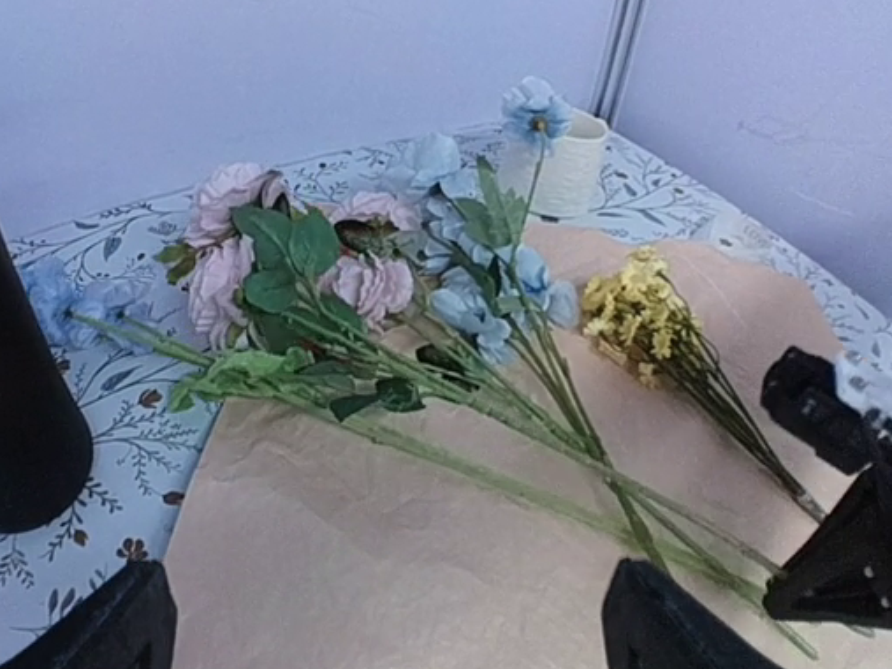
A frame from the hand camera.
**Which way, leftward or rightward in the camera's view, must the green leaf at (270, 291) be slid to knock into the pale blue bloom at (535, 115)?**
rightward

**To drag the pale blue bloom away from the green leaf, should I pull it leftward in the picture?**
no

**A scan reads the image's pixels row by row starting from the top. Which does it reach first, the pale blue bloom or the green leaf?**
the pale blue bloom

